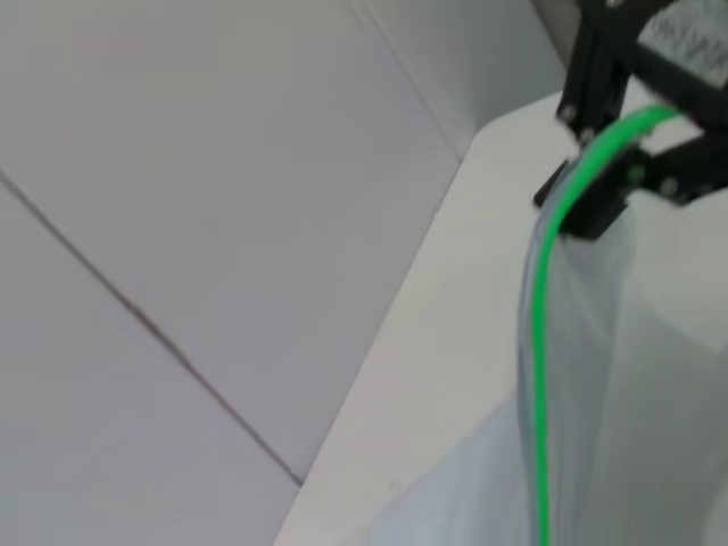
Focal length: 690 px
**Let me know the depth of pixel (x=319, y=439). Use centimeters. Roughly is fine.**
48

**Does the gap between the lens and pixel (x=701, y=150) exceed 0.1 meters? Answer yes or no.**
Yes.

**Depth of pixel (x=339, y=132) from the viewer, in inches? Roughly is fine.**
22

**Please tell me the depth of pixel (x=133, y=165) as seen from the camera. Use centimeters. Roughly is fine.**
40

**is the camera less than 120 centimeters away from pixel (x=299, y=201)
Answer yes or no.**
Yes.

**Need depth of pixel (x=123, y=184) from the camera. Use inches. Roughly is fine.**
16

